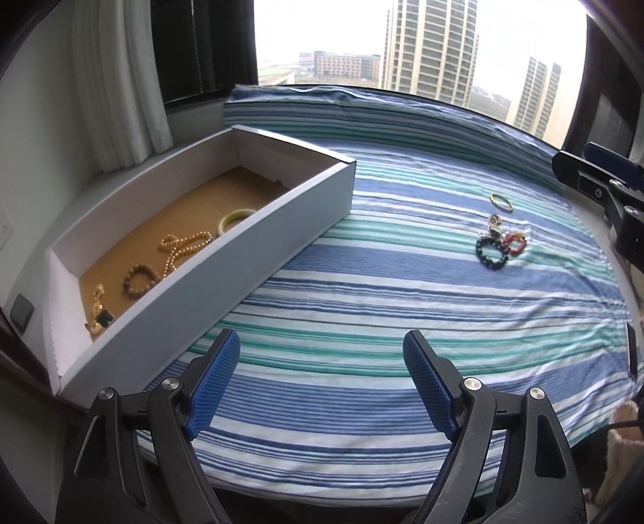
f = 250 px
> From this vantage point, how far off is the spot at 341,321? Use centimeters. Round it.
Approx. 29 cm.
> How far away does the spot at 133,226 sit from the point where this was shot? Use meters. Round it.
Approx. 0.38 m.
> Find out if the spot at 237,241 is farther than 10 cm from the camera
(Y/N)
Y.
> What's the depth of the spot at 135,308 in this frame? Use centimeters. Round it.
Approx. 18 cm.
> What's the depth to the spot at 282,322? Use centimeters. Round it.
Approx. 28 cm.
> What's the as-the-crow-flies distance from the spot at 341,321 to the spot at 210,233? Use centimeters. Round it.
Approx. 25 cm.
